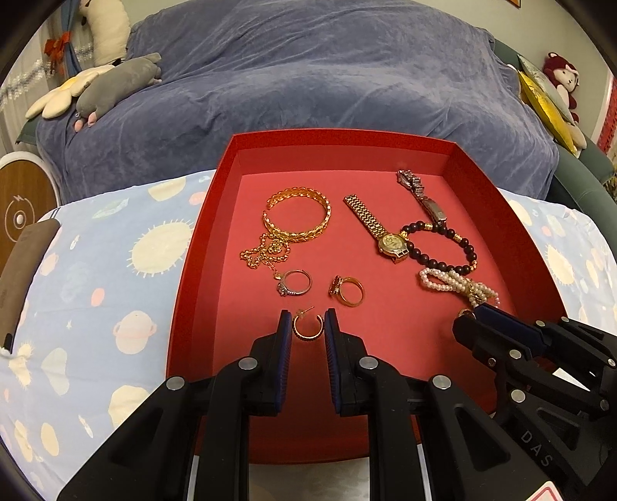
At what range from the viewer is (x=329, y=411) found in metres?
0.113

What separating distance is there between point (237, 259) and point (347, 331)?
0.094 m

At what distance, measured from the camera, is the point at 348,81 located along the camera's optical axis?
20.86 inches

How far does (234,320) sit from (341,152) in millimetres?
185

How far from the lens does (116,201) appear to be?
0.214 metres

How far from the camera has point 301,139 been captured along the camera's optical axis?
210 millimetres

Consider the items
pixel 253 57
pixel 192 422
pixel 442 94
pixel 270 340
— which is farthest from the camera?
pixel 253 57

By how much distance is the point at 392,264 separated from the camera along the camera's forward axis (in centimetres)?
17.3

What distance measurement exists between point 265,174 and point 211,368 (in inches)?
7.51

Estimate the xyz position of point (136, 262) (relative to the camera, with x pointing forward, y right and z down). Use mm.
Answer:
(168, -150, 3)

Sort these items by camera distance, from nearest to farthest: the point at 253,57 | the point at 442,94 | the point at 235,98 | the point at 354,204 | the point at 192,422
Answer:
1. the point at 192,422
2. the point at 354,204
3. the point at 235,98
4. the point at 442,94
5. the point at 253,57

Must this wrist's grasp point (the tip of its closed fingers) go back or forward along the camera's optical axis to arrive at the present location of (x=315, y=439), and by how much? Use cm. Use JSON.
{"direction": "back", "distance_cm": 2.8}

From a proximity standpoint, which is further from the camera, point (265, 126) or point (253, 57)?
point (253, 57)

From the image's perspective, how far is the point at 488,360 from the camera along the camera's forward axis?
87 millimetres

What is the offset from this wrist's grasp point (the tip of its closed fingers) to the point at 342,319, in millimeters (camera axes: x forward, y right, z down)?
(17, 21, 4)

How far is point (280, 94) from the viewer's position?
51.7 centimetres

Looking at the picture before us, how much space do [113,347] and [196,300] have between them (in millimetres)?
93

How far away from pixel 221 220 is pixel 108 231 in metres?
0.151

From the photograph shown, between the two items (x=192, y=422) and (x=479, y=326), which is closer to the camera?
(x=192, y=422)

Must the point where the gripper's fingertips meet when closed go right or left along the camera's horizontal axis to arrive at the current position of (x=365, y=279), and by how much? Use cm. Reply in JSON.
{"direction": "right", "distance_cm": 3.9}

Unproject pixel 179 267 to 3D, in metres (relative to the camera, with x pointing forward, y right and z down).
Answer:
(0.168, -0.103, 0.006)

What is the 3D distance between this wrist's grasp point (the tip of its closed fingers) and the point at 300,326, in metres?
0.017

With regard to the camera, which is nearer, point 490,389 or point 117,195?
point 490,389

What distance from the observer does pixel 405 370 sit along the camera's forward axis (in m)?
0.127

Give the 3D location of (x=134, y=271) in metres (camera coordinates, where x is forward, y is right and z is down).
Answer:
(0.163, -0.149, 0.010)

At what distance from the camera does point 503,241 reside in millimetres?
160

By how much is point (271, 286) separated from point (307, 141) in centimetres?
14.4
